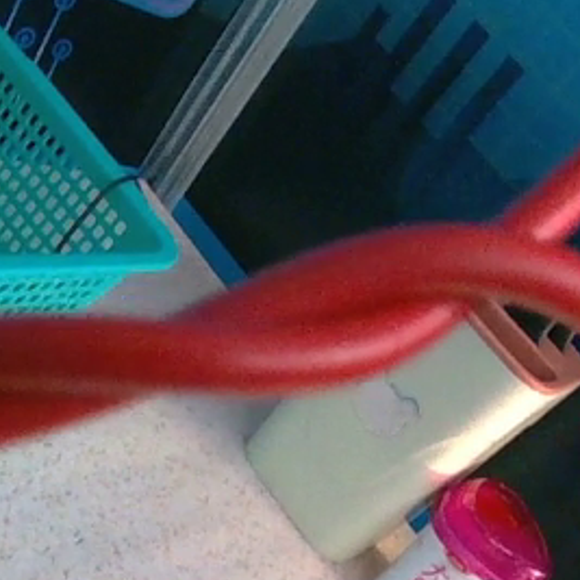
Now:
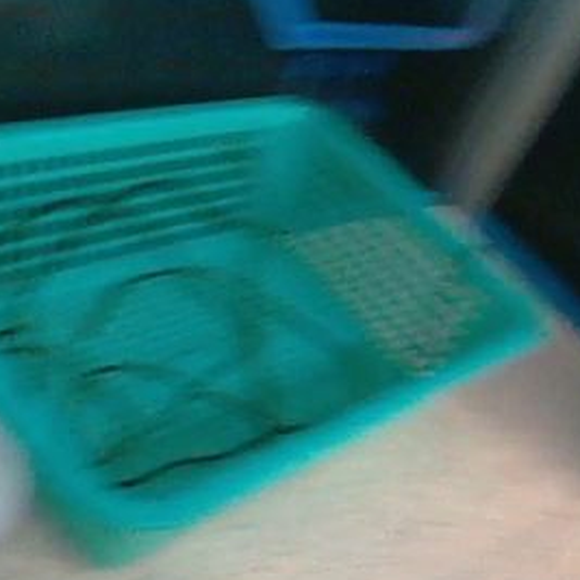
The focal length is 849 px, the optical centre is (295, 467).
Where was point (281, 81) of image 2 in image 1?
out of view
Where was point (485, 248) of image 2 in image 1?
[176, 228]
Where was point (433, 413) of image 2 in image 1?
hidden
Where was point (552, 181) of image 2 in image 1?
[249, 177]
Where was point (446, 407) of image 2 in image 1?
hidden
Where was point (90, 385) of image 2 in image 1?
out of view
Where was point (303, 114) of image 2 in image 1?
out of view
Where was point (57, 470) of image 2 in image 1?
out of view
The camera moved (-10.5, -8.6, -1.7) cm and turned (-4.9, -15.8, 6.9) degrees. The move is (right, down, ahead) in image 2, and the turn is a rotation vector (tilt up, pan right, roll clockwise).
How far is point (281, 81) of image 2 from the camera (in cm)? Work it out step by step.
In image 1: out of view, so can't triangulate
Depth by eye ≈ 61.2 cm
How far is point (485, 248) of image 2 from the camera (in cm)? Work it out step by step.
In image 1: (176, 228)
Lens distortion: small
Corrected for the turn = (176, 228) rotated by (4.9, 15.8, -6.9) degrees = (378, 151)
Parallax in x = 378 - 485 = -107 px
Pixels from centre = 378 - 295 = 83 px
Depth = (focal length · move right - pixels from centre · move ahead) / parallax = (849 · (-10.5) - 83 · (-1.7)) / (-107) = (-8914.5 - (-141.1)) / (-107) = -8773.4 / (-107) = 82.0 cm
